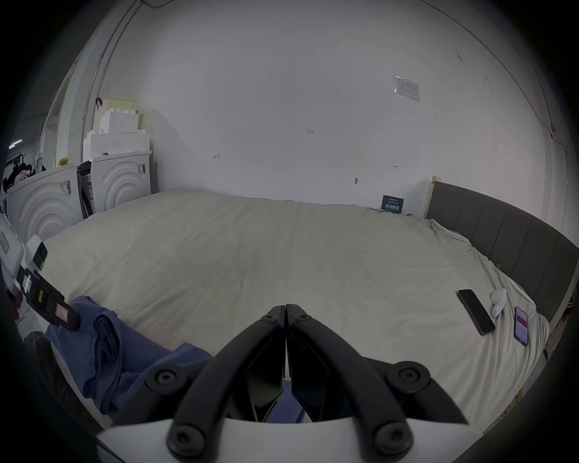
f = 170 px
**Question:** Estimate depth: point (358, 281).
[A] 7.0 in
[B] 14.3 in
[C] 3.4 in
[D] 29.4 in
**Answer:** [B] 14.3 in

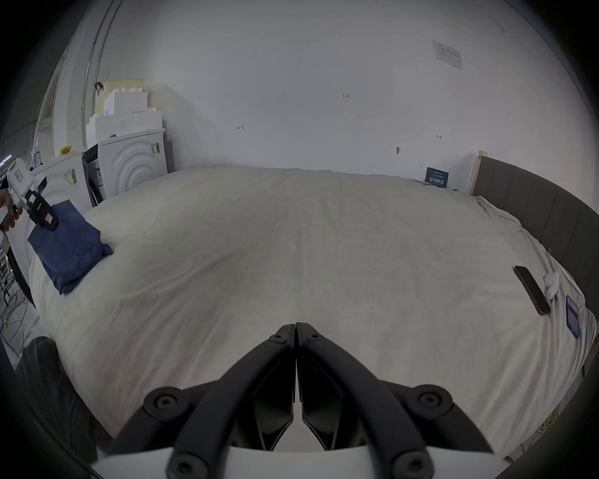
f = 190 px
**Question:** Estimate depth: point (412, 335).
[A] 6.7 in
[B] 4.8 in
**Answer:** [A] 6.7 in

